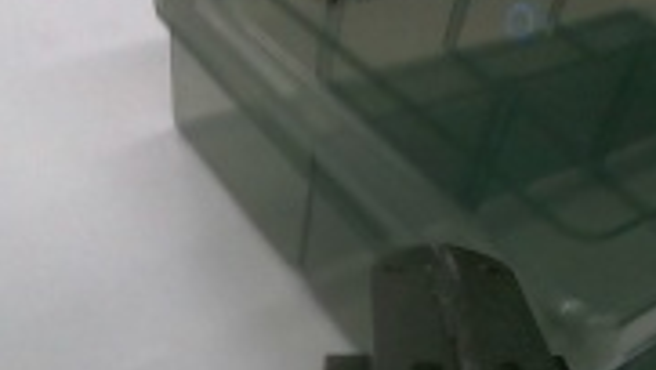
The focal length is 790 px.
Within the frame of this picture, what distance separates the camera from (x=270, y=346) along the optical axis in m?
0.158

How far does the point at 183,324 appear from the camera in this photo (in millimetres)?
160

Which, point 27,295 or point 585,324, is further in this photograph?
point 27,295

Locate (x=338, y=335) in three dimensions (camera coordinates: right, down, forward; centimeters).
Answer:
(0.2, 3.2, 16.3)

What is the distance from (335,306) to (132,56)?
109 millimetres

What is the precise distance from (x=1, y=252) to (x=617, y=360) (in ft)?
0.417

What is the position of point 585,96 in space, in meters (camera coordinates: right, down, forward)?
(0.064, -0.022, 0.197)

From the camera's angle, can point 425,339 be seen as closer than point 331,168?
Yes

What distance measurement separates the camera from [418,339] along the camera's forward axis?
0.270 ft

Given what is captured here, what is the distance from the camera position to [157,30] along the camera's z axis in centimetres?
24.3

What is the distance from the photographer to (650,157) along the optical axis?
0.749ft

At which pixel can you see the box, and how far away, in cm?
[603,85], 19.8 cm

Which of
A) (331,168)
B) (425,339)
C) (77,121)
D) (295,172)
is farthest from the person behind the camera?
(77,121)

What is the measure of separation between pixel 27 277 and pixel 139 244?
24 millimetres

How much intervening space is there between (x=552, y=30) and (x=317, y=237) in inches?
6.34

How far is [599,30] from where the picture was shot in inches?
11.23

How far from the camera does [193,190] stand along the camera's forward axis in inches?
7.54

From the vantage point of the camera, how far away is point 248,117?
165mm
